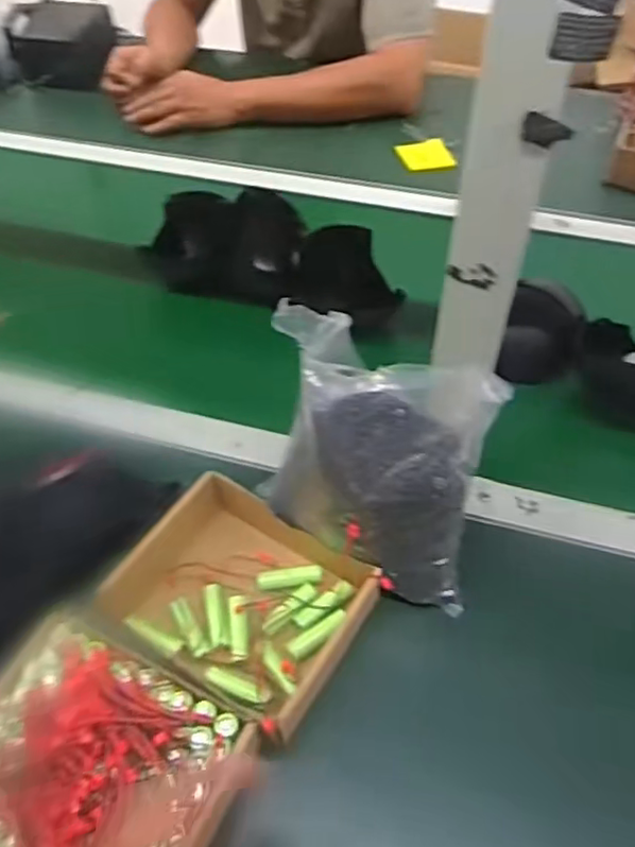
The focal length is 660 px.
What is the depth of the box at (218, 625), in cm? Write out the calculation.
Edges: (139, 540), (337, 667)
Real size ≈ 17.8 cm
Size in the image = √((337 − 139)² + (667 − 540)²) = 235 px
Depth = focal length × real size / size in the image = 660 × 17.8 / 235 = 50.0 cm
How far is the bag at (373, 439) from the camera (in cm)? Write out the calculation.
Edges: (469, 367), (412, 605)
Real size ≈ 17.3 cm
Size in the image = √((469 − 412)² + (605 − 367)²) = 245 px
Depth = focal length × real size / size in the image = 660 × 17.3 / 245 = 46.6 cm
